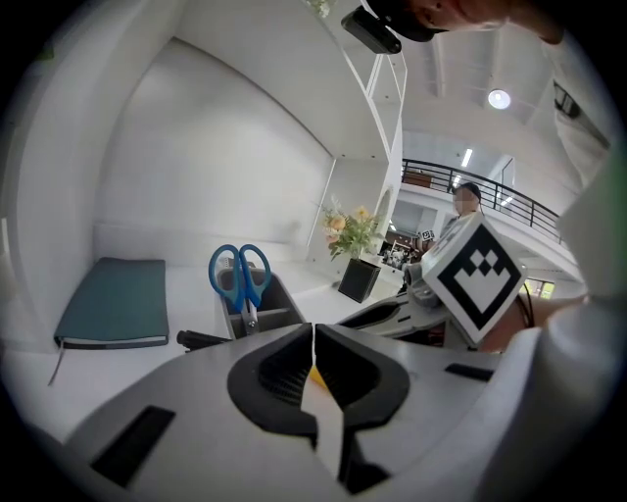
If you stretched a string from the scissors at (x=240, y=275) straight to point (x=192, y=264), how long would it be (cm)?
26.6 centimeters
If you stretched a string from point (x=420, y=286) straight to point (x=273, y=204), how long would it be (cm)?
46.4 centimeters
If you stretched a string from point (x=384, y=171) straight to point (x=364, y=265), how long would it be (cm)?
36.8 centimeters
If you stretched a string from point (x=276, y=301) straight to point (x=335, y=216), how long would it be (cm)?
26.4 centimeters
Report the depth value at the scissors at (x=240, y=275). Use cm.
15.4 centimeters
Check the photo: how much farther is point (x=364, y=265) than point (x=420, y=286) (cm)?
33.1 centimeters
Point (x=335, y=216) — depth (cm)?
38.0 centimeters
